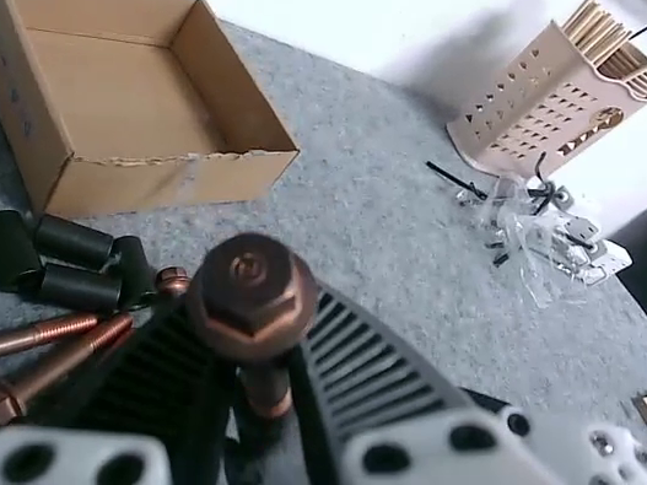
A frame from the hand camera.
quick depth q: does the perforated holder at pixel (548, 103) need to go farther from the cam or closer to the cam to get to the copper bolt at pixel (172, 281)?
closer
With respect to the camera, is the cardboard box at pixel (130, 107) moved farther or closer when it's brought to the perforated holder at pixel (548, 103)?
farther
Which is it in the photo: is the perforated holder at pixel (548, 103) to the left or to the right of the copper bolt?
right
If the robot picked up the cardboard box at pixel (130, 107), would it need to carry it left or right to reach the perforated holder at pixel (548, 103)?
right
With respect to the image's vertical axis, is the cardboard box at pixel (130, 107) displaced down or up from the copper bolt?
up
Would the perforated holder at pixel (548, 103) be narrow enough for fingers opened to 7 centimetres?
no
For reaching the perforated holder at pixel (548, 103), does the copper bolt go up or down in the picture?
up
